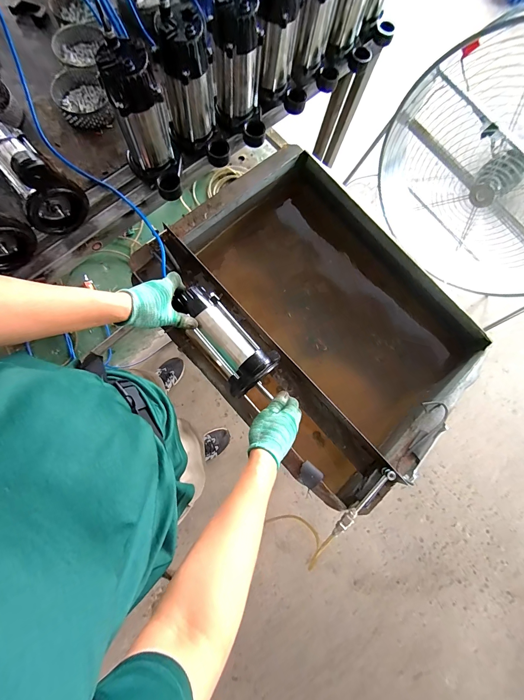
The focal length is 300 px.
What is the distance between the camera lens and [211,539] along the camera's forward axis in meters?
0.39

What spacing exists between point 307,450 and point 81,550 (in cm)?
63.7

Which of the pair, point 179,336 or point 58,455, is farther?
point 179,336

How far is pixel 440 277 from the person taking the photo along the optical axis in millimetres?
1303

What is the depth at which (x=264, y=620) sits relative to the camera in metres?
1.24

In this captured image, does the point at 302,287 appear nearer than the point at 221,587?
No

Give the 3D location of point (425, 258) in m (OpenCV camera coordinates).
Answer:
(0.730, -0.408, 1.318)

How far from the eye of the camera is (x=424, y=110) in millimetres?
991

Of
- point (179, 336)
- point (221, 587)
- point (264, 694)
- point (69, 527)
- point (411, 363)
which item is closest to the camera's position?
point (69, 527)

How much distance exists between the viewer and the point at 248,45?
588 mm

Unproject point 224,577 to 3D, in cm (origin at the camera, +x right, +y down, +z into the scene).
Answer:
(-4.5, 27.3, 35.4)

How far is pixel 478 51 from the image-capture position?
82.9 centimetres

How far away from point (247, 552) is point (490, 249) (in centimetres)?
135.2

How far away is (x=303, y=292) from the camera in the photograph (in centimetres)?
88.2

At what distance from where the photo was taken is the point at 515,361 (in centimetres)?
156.1

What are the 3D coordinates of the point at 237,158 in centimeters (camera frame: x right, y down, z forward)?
(-13.8, -106.8, 165.0)

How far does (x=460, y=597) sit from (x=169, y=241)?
71.05 inches

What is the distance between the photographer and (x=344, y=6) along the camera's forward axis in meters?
0.74

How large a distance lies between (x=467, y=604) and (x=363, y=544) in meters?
0.50

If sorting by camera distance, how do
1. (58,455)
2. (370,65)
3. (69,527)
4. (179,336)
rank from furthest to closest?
1. (370,65)
2. (179,336)
3. (58,455)
4. (69,527)

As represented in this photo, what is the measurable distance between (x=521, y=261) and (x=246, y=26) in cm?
113.3

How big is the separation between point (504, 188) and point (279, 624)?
184.1 cm

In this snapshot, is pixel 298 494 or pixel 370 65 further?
pixel 298 494
